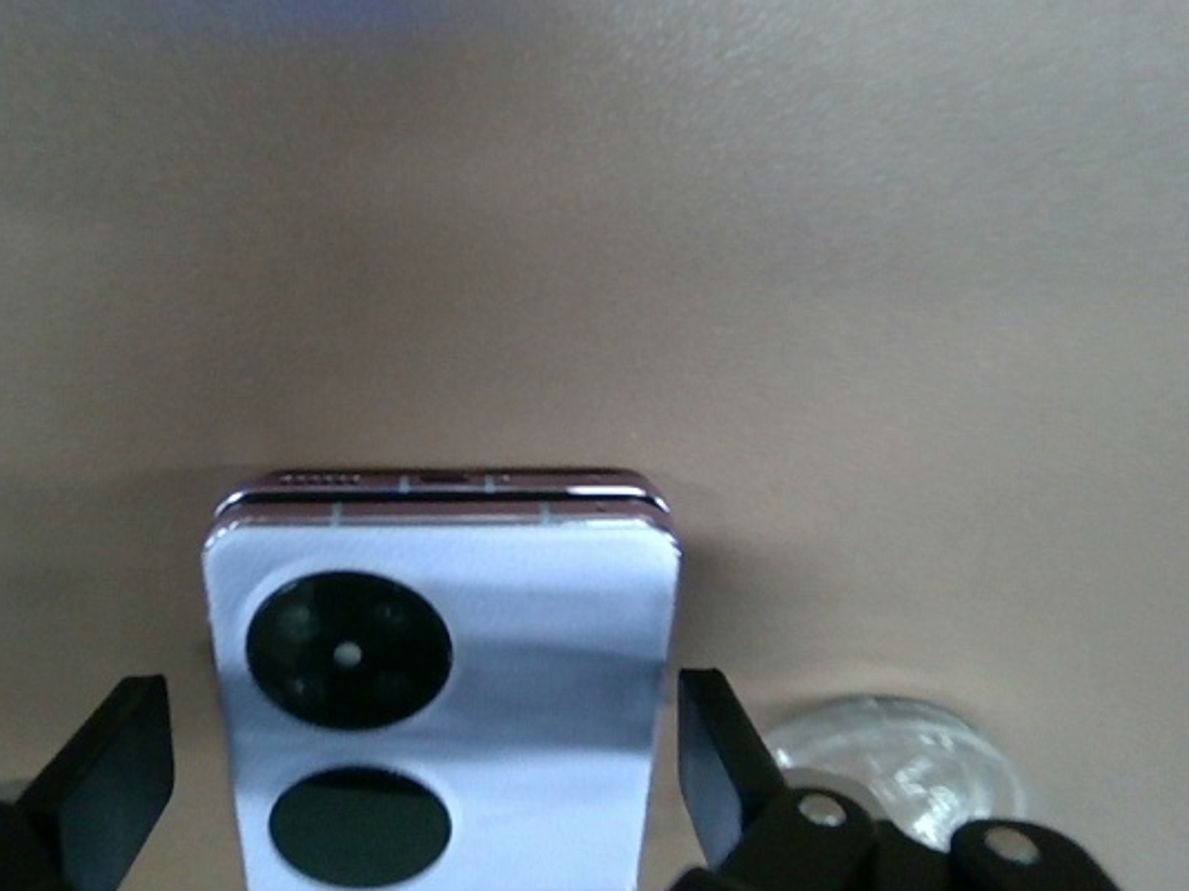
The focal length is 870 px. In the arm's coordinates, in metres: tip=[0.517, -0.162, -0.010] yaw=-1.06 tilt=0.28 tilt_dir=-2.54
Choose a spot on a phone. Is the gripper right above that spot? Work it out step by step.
Phone: at (444, 638)
Where the gripper would land: (425, 687)
Error right in the picture ≈ 0.004 m
Error up in the picture ≈ 0.028 m
Picture right, in the arm's axes = (cos(yaw), sin(yaw)) = (cos(-1.06), sin(-1.06)) = (0.489, -0.872)
Picture up, in the arm's axes = (-sin(yaw), cos(yaw)) = (0.872, 0.489)
Move = error right · picture right + error up · picture up = 0.004 · (0.489, -0.872) + 0.028 · (0.872, 0.489) = (0.026, 0.010) m
Target = tip + move = (0.517, -0.162) + (0.026, 0.010) = (0.543, -0.152) m
Distance to move = √(0.026² + 0.010²) = 0.028 m
Lined up (within 0.02 m)? 0.028 ≥ 0.02, so no
